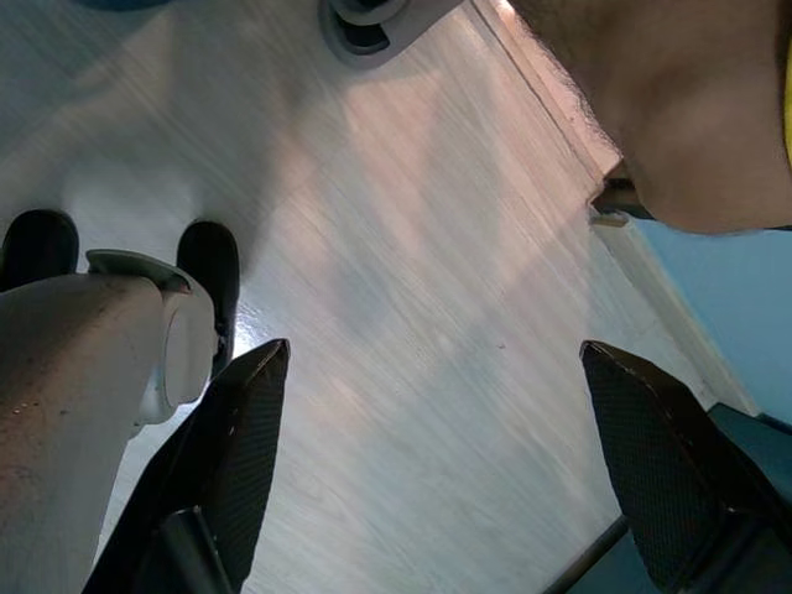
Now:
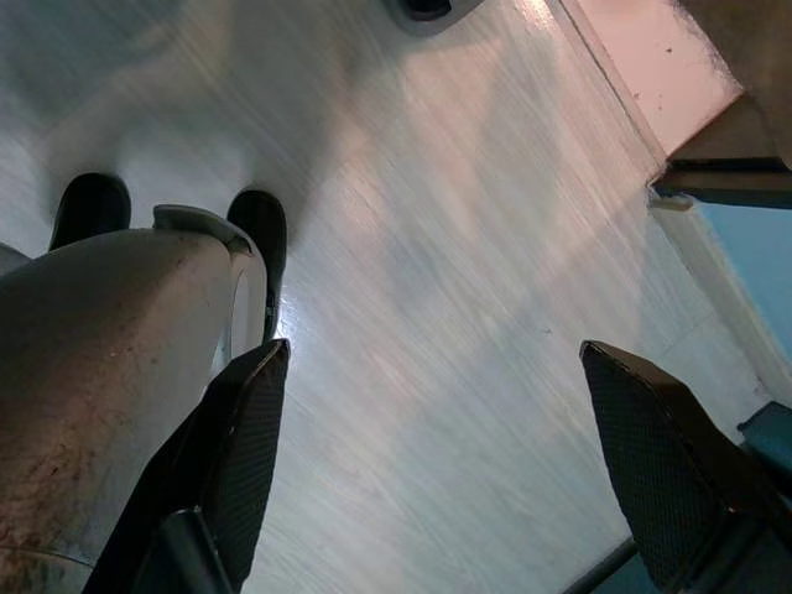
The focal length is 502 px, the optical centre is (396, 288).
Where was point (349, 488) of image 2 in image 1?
[313, 512]
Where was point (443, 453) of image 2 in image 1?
[406, 472]
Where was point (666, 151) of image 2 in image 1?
[602, 170]
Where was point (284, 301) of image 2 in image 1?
[238, 329]
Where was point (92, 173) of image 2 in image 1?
[37, 210]
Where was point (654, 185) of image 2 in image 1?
[593, 202]
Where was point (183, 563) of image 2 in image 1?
on the gripper
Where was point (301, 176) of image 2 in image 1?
[251, 206]
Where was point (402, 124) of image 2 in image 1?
[349, 153]
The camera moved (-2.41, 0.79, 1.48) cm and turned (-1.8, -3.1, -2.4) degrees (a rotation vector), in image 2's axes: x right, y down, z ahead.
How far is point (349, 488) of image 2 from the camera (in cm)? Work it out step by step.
In image 1: (313, 512)
Lens distortion: small
Without the rotation = (313, 512) rotated by (1.8, 3.1, 2.4) degrees = (333, 489)
Shift in x = 333 − 349 = -16 px
Pixels from centre = 333 − 396 = -63 px
Depth = (focal length × move right − pixels from centre × move ahead) ÷ shift = (502 × (-2.41) − (-63) × 1.48) ÷ (-16) = (-1209.82 − (-93.24)) ÷ (-16) = -1116.58 ÷ (-16) = 69.8 cm
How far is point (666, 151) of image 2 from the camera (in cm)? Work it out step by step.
In image 1: (602, 170)
Lens distortion: small
Without the rotation = (602, 170) rotated by (1.8, 3.1, 2.4) degrees = (642, 160)
Shift in x = 642 − 666 = -24 px
Pixels from centre = 642 − 396 = 246 px
Depth = (focal length × move right − pixels from centre × move ahead) ÷ shift = (502 × (-2.41) − 246 × 1.48) ÷ (-24) = (-1209.82 − 364.08) ÷ (-24) = -1573.9 ÷ (-24) = 65.6 cm
